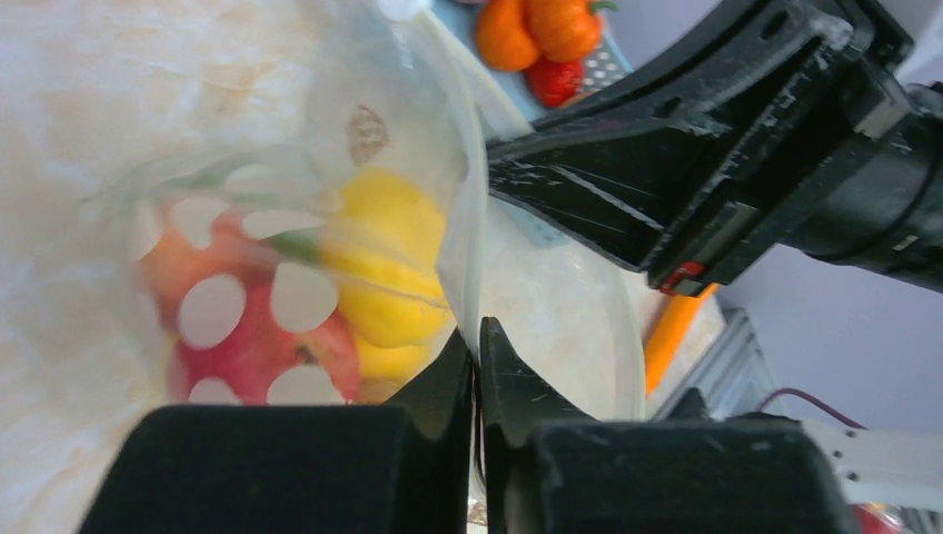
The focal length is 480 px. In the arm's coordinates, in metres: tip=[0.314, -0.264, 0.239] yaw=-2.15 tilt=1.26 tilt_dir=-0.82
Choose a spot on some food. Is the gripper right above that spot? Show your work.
Food: at (555, 78)
Going straight down, the gripper lands at: (360, 357)
Gap right in the image ≈ 0.223 m
Gap up in the image ≈ 0.312 m
Image right, in the arm's axes = (cos(yaw), sin(yaw)) = (cos(-2.15), sin(-2.15)) = (-0.547, -0.837)
Image up, in the arm's axes = (-sin(yaw), cos(yaw)) = (0.837, -0.547)
Move = gap right × image right + gap up × image up = 0.223 × (-0.547, -0.837) + 0.312 × (0.837, -0.547) = (0.139, -0.357) m
Target = tip + move = (0.314, -0.264) + (0.139, -0.357) = (0.453, -0.621) m
Length of the move = √(0.139² + (-0.357)²) = 0.383 m
Lined up (within 0.02 m)? 0.383 ≥ 0.02, so no
